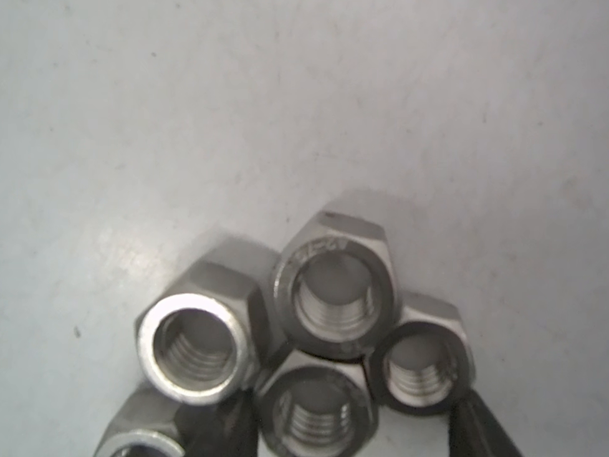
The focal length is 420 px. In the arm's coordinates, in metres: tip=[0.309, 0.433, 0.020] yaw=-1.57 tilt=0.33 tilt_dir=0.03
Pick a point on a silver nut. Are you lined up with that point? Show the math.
Silver nut: pixel (313, 422)
Going straight down, the gripper lands at: (360, 413)
Gap right in the picture ≈ -0.010 m
Gap up in the picture ≈ 0.002 m
Picture right, in the arm's axes = (cos(yaw), sin(yaw)) = (cos(-1.57), sin(-1.57)) = (0.001, -1.000)
Picture up, in the arm's axes = (-sin(yaw), cos(yaw)) = (1.000, 0.001)
Move = gap right · picture right + gap up · picture up = -0.010 · (0.001, -1.000) + 0.002 · (1.000, 0.001) = (0.002, 0.010) m
Target = tip + move = (0.309, 0.433) + (0.002, 0.010) = (0.311, 0.443) m
Length of the move = √(0.002² + 0.010²) = 0.010 m
Lined up (within 0.02 m)? 0.010 < 0.02, so yes
